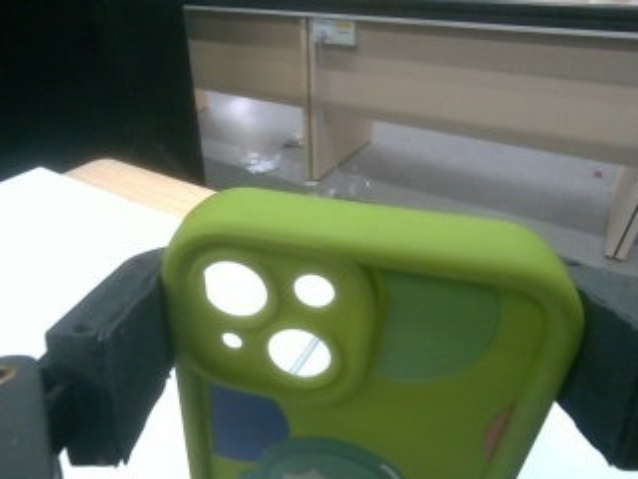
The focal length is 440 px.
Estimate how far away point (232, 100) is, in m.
2.898
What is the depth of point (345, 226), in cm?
7.7
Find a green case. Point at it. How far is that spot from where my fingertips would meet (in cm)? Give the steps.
Where the fingertips would meet: pixel (341, 265), depth: about 11.2 cm
Green case: pixel (375, 324), depth: about 8.0 cm
Forward = object depth - fingertip depth = 8.0 - 11.2 = -3.2 cm
Right of the fingertips: about 0.4 cm
Down from the fingertips: about 0.9 cm
Distance = sqrt(forward^2 + right^2 + down^2) = sqrt((-3.2)^2 + 0.4^2 + 0.9^2) = 3.3 cm
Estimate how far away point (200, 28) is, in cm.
188.1
